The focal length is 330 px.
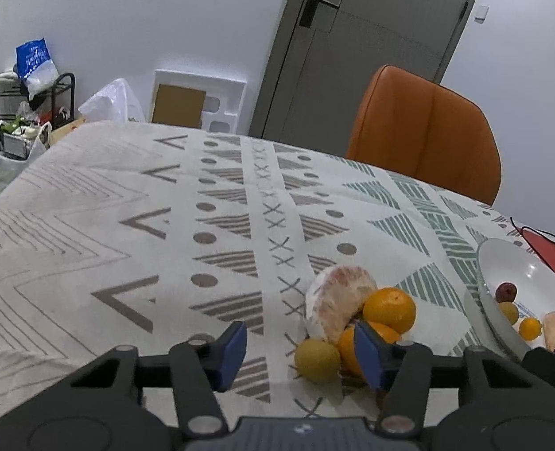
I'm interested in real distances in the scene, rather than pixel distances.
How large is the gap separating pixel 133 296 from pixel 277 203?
16.9 cm

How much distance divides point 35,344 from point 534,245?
27.84 inches

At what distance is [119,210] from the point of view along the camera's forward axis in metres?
0.26

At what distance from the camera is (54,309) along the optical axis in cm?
16.9

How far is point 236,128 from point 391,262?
1.46 m

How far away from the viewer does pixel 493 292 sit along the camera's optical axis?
0.991 ft

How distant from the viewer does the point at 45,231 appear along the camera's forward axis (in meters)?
0.22

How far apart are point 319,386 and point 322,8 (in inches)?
62.47

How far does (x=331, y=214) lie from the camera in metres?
0.32

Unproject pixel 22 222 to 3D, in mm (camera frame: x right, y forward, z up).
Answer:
(-217, 217, 7)

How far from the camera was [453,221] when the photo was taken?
0.41 metres

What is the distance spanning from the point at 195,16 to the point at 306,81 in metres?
0.64

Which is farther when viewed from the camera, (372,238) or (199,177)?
(199,177)

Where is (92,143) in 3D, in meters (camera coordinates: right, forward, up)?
(-0.224, 0.346, 0.102)

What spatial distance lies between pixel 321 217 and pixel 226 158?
0.473 ft

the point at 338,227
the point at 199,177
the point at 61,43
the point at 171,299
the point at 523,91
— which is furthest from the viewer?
the point at 61,43

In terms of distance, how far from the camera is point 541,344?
0.819ft

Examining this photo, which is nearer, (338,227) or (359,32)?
(338,227)

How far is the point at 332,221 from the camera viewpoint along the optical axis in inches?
12.31

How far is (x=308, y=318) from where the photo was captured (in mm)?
207

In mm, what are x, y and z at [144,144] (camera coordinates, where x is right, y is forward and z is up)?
(-162, 369, 100)

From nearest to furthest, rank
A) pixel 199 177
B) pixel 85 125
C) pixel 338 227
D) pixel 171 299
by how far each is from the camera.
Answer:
pixel 171 299
pixel 338 227
pixel 199 177
pixel 85 125

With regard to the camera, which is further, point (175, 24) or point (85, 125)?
point (175, 24)
